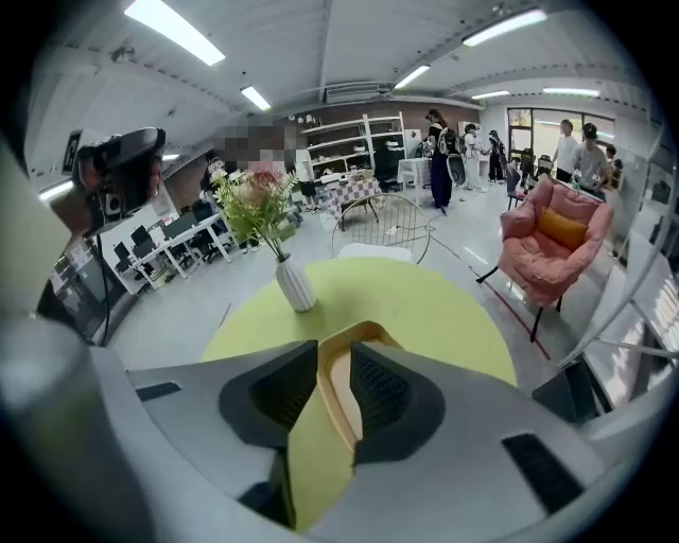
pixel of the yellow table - (447, 309)
